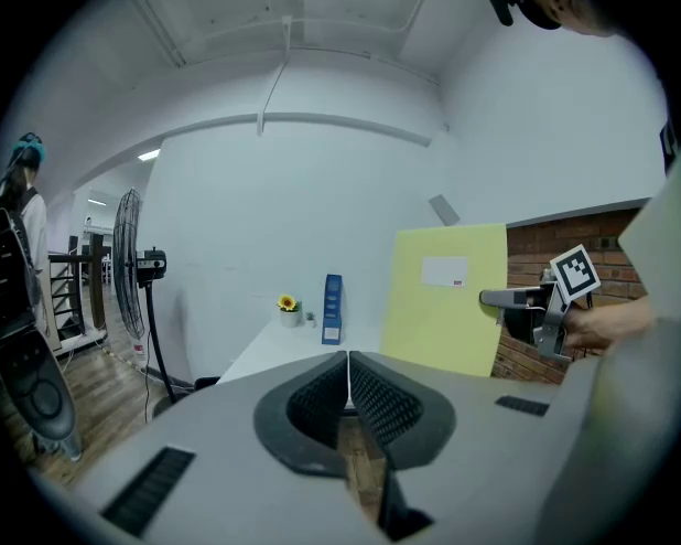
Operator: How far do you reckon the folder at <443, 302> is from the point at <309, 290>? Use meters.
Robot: 0.778 m
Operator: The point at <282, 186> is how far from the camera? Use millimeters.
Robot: 914 mm
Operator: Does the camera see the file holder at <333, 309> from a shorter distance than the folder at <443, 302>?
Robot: no
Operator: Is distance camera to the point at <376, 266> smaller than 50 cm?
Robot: no
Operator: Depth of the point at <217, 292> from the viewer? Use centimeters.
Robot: 88.7 cm
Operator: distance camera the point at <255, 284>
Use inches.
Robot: 36.0 in
